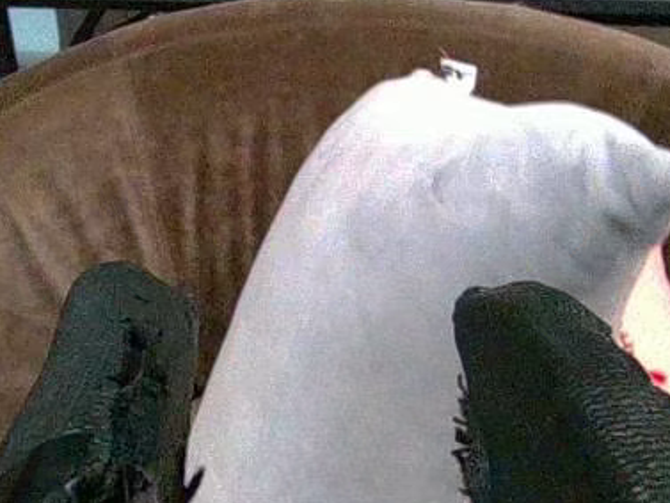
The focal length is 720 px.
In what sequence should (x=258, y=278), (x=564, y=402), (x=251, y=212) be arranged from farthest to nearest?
(x=251, y=212) > (x=258, y=278) > (x=564, y=402)

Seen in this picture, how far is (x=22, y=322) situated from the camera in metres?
0.609

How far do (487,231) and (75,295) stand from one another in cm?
20.9

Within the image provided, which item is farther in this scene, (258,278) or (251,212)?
(251,212)

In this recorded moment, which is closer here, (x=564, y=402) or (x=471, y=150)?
(x=564, y=402)

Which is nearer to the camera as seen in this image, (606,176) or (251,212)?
(606,176)

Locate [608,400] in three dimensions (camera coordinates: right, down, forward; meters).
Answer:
(0.025, 0.014, 0.070)

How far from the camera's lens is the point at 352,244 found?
12.67 inches

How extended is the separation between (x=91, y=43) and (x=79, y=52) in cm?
2.2

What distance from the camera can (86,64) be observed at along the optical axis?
67.1 centimetres

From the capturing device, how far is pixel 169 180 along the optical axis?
66.8 centimetres

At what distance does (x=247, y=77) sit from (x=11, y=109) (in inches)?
8.61

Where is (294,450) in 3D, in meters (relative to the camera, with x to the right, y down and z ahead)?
(-0.019, 0.089, 0.324)

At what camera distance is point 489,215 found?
272mm

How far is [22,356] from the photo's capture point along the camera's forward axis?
612mm

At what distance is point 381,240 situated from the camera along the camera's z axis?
12.19 inches

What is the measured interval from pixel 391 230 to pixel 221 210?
1.284ft

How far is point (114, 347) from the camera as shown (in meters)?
0.072

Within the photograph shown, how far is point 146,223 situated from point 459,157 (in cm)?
43.9

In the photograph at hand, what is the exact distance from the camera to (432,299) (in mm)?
288

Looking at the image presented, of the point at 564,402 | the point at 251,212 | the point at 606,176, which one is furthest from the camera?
the point at 251,212

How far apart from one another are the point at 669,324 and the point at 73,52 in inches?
22.45

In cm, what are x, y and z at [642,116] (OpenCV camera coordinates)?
(25.4, -11.3, 62.0)
